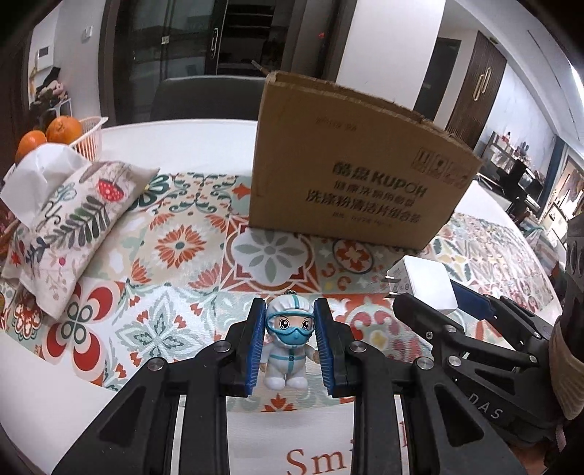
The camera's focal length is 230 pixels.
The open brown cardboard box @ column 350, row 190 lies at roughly 20 cm from the camera.
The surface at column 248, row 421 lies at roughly 12 cm from the camera.
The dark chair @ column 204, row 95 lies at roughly 49 cm from the camera.
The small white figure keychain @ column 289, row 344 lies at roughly 10 cm from the camera.
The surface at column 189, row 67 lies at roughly 98 cm from the camera.
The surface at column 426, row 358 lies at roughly 6 cm from the camera.
